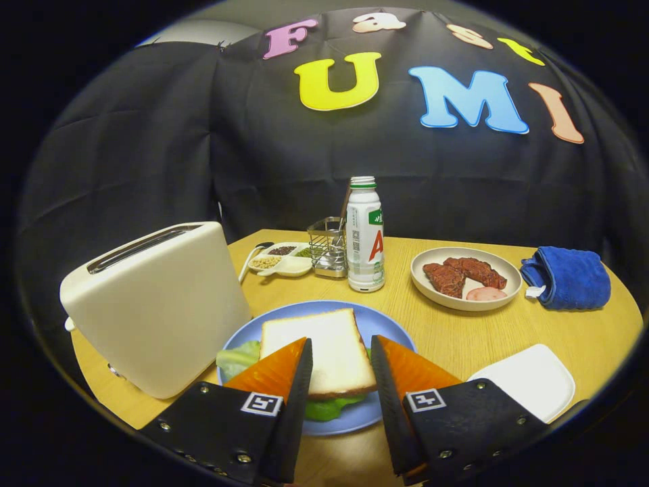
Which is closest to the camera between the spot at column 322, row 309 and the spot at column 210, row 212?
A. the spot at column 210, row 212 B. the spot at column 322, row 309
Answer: B. the spot at column 322, row 309
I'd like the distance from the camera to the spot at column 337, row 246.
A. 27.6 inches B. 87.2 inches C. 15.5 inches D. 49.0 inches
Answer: C. 15.5 inches
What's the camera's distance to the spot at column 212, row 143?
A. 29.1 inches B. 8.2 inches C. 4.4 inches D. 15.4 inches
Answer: A. 29.1 inches
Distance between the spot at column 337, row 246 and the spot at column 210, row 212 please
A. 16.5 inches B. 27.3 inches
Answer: B. 27.3 inches
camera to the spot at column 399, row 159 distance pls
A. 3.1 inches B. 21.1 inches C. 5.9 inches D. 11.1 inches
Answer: B. 21.1 inches
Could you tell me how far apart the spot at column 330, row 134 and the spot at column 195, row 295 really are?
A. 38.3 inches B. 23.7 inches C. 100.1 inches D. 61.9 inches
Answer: B. 23.7 inches
